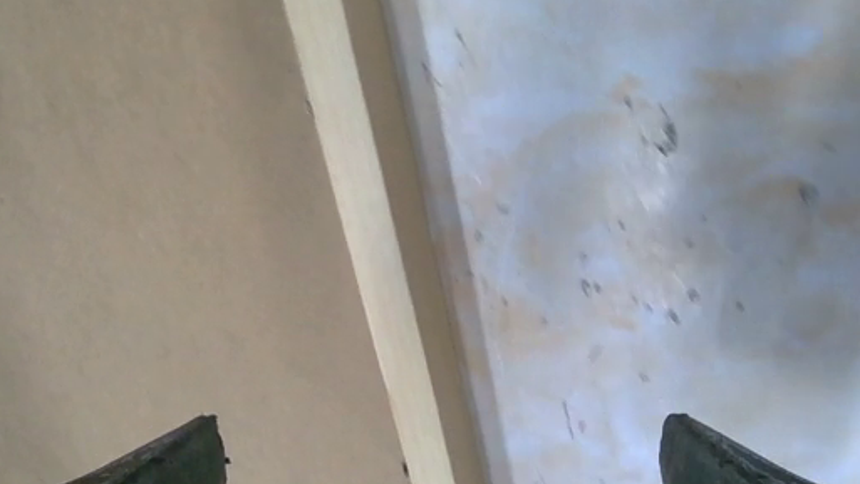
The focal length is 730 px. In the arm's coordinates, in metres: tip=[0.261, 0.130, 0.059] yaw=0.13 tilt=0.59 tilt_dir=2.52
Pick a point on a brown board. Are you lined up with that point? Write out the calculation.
Brown board: pixel (39, 154)
Going straight down, the gripper lands at: (525, 329)
Error right in the image: about -0.167 m
Error up in the image: about 0.028 m
Image right, in the arm's axes = (cos(yaw), sin(yaw)) = (cos(0.13), sin(0.13)) = (0.992, 0.130)
Image up, in the arm's axes = (-sin(yaw), cos(yaw)) = (-0.130, 0.992)
Move = error right * image right + error up * image up = -0.167 * (0.992, 0.130) + 0.028 * (-0.130, 0.992) = (-0.169, 0.006) m
Target = tip + move = (0.261, 0.130) + (-0.169, 0.006) = (0.092, 0.136) m
Distance to move = sqrt((-0.169)^2 + 0.006^2) = 0.169 m
Lined up (within 0.02 m)? 0.169 >= 0.02, so no
